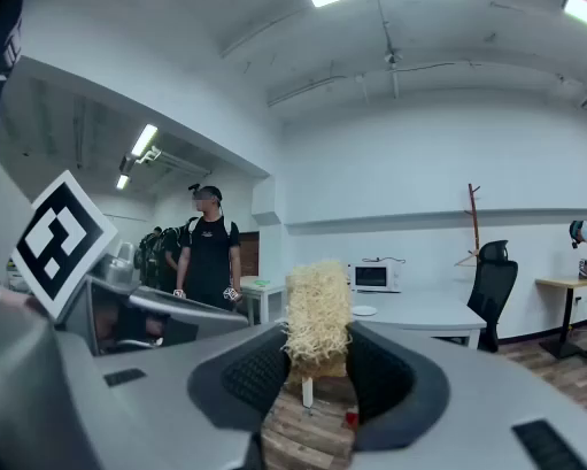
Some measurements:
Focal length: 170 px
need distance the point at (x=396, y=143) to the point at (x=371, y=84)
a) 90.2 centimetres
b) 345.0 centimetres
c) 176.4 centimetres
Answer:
a)
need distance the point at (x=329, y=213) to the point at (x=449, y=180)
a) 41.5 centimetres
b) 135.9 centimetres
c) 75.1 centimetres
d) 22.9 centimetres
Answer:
b)
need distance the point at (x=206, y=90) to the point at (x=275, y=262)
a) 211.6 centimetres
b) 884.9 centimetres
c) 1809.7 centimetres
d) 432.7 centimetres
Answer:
a)
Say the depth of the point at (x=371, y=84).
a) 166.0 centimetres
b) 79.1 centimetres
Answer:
a)
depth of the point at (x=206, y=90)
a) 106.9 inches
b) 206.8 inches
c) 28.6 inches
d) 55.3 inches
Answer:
d)
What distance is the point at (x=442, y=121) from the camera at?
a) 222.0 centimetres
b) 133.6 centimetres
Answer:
b)
